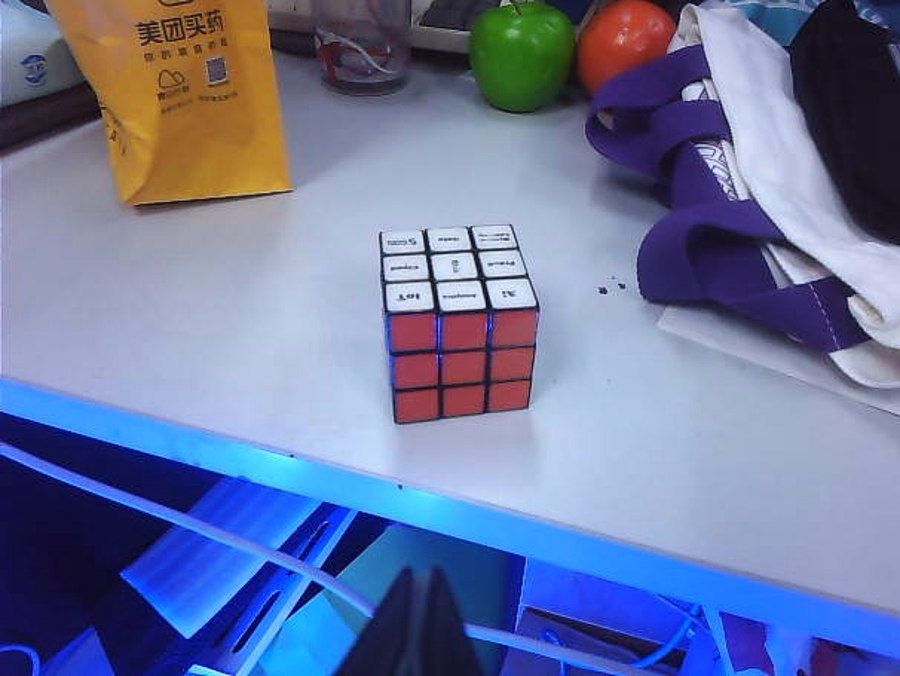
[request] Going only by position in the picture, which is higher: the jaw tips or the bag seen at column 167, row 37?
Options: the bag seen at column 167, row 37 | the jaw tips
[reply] the bag seen at column 167, row 37
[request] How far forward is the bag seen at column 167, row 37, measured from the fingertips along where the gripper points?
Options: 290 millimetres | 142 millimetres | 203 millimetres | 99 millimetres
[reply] 290 millimetres
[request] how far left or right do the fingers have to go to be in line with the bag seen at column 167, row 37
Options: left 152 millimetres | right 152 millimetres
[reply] left 152 millimetres
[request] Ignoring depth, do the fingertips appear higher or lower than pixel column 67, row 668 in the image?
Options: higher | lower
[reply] higher
